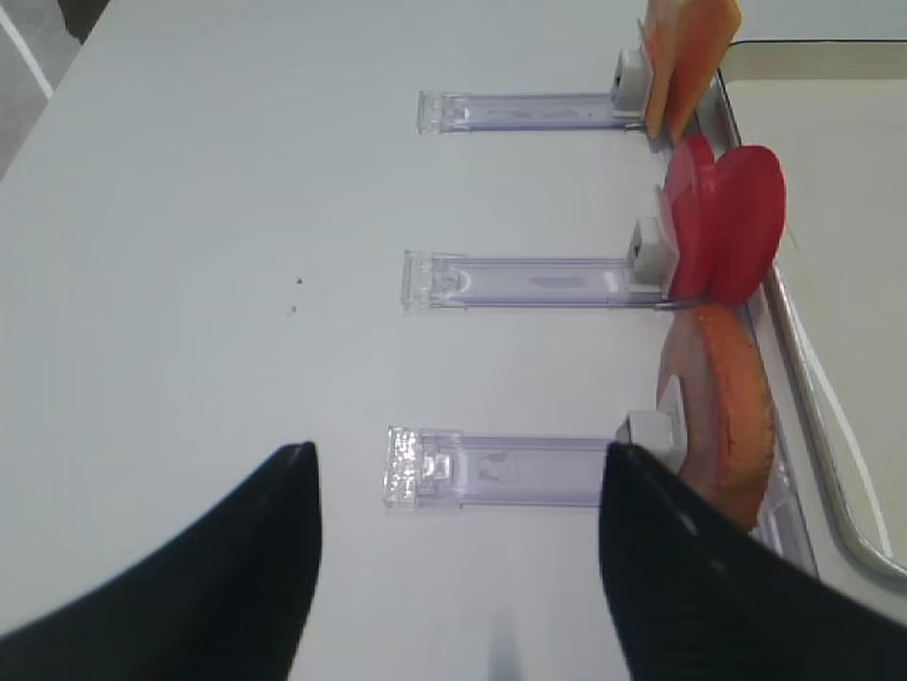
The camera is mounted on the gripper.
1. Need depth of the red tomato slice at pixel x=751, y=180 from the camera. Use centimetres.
approx. 32.9 centimetres
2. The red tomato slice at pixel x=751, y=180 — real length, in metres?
approx. 0.074 metres
